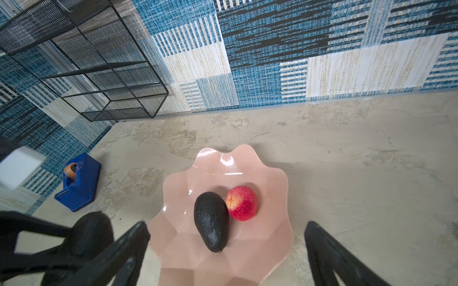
### lateral offset of the fruit bowl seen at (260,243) from the gripper fingers? Report lengths in millimetres.
right: 53

### What lateral offset do the fingertips have to make up to be aligned with the small red apple? Report lengths in millimetres.
right: 24

### How far ahead of your fingertips is the fruit bowl, counting only the way the gripper faces? Report lengths in millimetres. Just the number.
102

### How much reach is still needed along the approach axis to get level with the small red apple? Report lengths in millimetres. Just the number.
152

